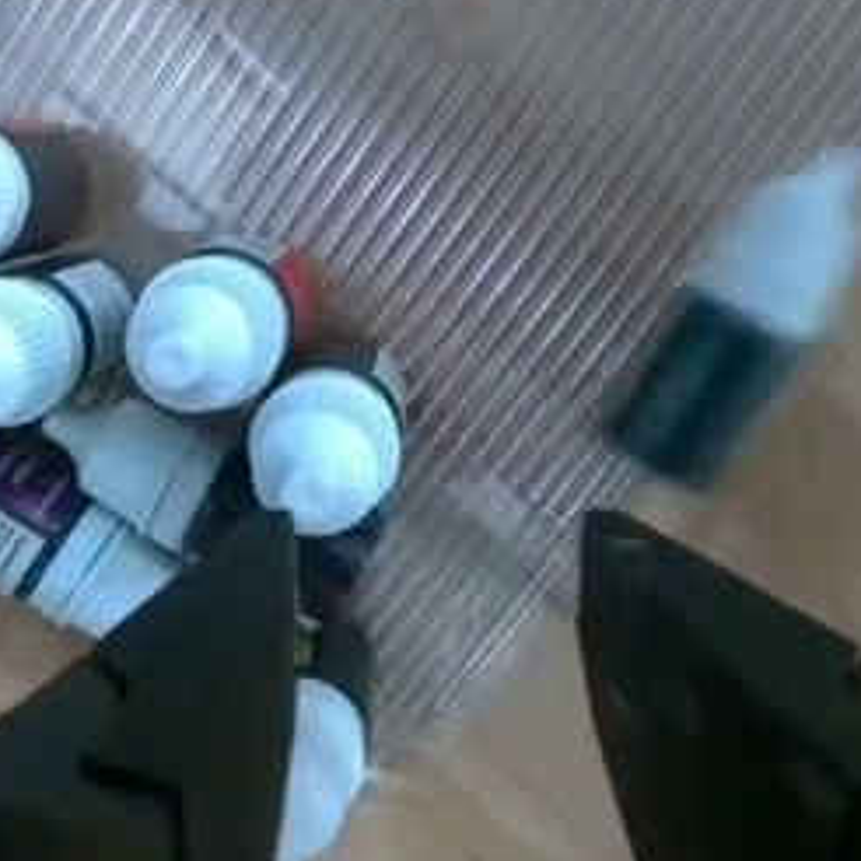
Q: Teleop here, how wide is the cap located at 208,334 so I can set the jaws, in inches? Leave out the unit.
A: 0.7
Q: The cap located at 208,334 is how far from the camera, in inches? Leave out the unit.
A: 4.9
